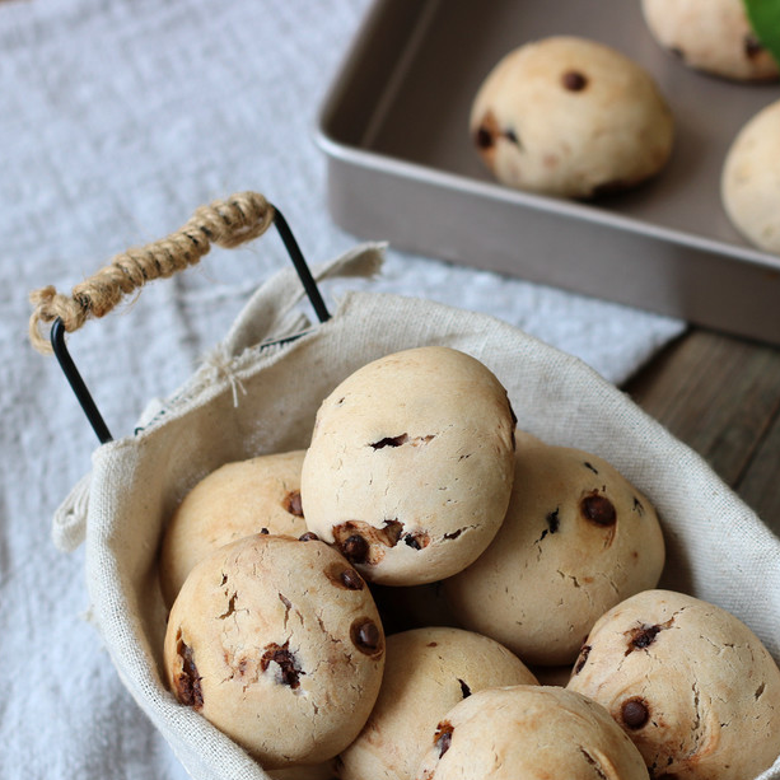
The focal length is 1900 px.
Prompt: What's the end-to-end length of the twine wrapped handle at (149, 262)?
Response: It's 2.5 in long.

